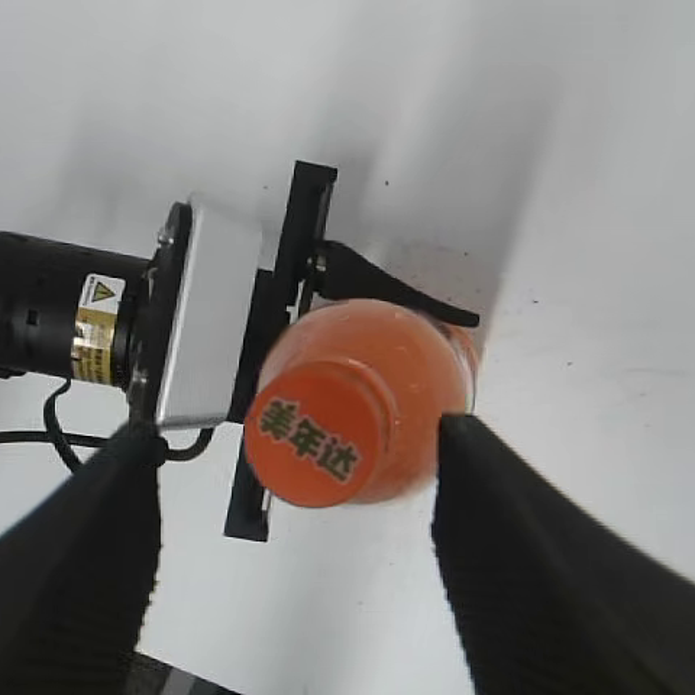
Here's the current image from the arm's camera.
the bottle at (362,377) distance from viewpoint (cm) = 14.5
distance camera to the orange cap at (317,426) (cm) = 14.2
the bottle at (362,377) left-right relation to gripper = right
the orange cap at (317,426) sideways correction (cm) = 0.4 right
wrist-cam vertical offset from the gripper's centerline to the bottle at (362,377) (cm) = 0.3 up
